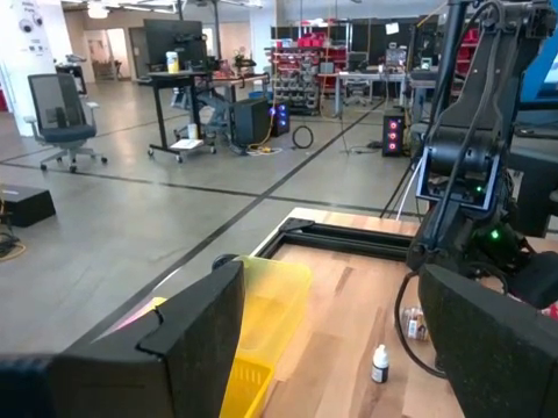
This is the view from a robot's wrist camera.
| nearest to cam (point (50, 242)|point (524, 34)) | point (524, 34) |
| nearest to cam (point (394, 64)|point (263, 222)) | point (263, 222) |
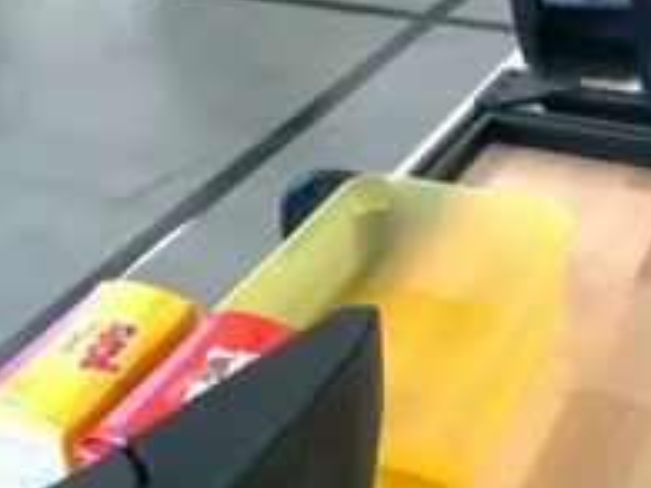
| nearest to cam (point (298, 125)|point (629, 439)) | point (629, 439) |
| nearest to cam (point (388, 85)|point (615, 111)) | point (615, 111) |
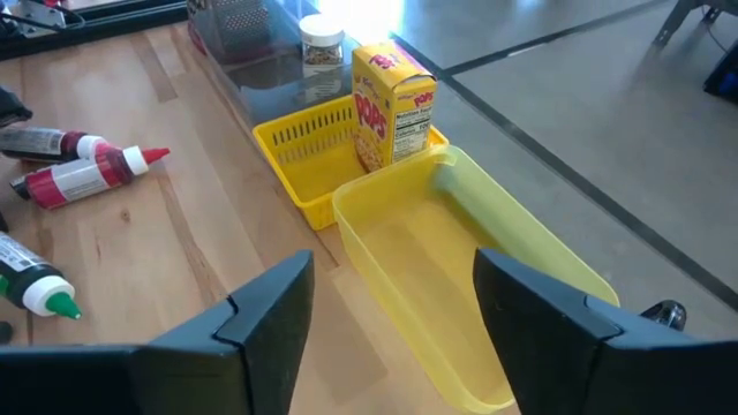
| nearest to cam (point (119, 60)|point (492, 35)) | point (119, 60) |
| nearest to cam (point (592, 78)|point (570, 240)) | point (570, 240) |
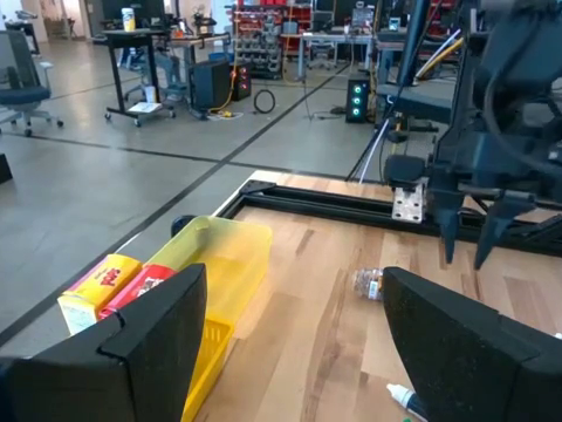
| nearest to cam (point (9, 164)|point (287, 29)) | point (9, 164) |
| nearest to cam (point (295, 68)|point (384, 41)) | point (384, 41) |
